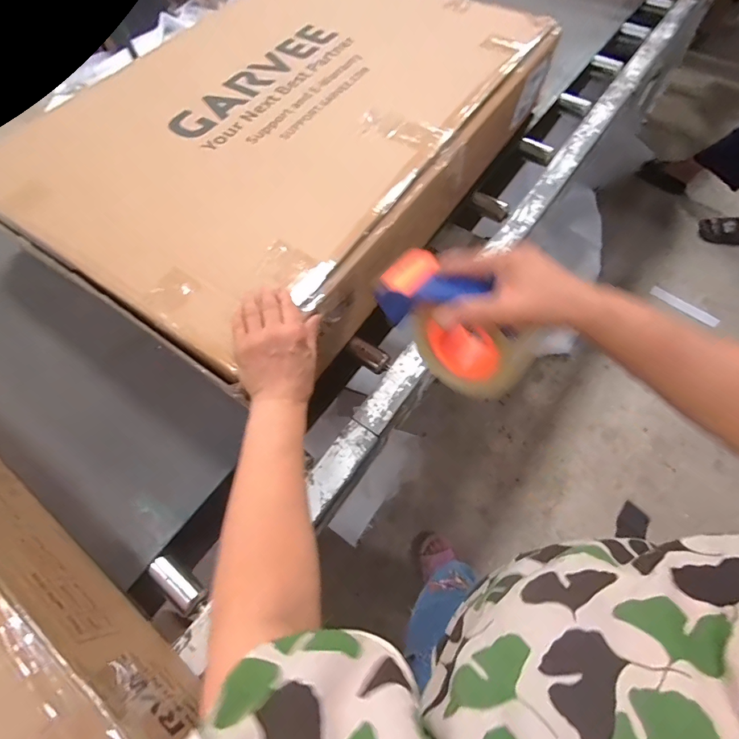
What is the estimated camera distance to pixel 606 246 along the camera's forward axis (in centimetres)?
162.2

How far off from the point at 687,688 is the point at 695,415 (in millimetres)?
217

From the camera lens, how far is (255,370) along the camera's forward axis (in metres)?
0.39

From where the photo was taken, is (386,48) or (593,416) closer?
(386,48)

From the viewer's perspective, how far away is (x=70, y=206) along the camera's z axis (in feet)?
1.75

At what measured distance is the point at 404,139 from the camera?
0.57 metres

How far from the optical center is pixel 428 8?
770 millimetres

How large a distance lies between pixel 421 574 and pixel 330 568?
10.92 inches

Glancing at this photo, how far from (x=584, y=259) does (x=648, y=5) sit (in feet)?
2.42

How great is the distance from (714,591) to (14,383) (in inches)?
29.86

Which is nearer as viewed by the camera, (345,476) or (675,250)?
(345,476)

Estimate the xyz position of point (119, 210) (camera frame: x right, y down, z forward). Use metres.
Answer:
(-0.343, -0.218, 0.528)

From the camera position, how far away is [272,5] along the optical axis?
0.76 meters

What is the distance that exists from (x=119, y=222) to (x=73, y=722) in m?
0.52

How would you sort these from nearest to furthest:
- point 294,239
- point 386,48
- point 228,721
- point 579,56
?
point 228,721 → point 294,239 → point 386,48 → point 579,56

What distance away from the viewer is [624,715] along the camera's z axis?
0.16 m

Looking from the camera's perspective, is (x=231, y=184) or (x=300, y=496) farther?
(x=231, y=184)

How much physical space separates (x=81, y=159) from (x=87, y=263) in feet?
0.79

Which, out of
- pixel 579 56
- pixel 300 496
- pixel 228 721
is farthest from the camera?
pixel 579 56

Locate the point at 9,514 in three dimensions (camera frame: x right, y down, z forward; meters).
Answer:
(-0.404, 0.161, 0.443)

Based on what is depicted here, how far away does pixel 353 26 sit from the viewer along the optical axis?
2.589 ft

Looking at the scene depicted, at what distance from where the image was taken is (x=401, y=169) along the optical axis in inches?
21.24

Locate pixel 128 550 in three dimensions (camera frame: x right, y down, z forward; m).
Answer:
(-0.295, 0.221, 0.489)
